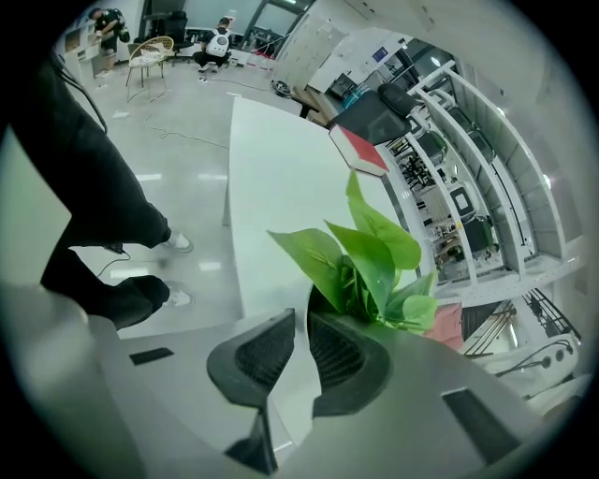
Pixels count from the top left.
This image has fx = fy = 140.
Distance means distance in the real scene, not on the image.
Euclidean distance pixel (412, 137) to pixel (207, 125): 80.9 in
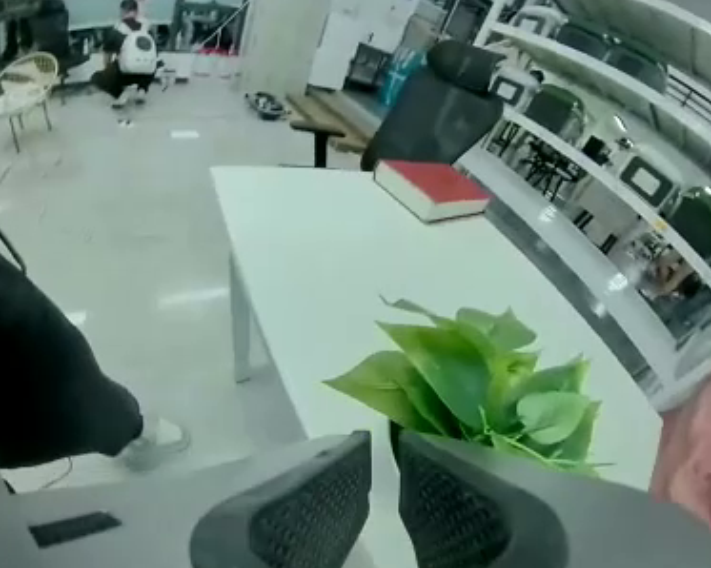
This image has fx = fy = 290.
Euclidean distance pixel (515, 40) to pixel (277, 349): 81.0 in
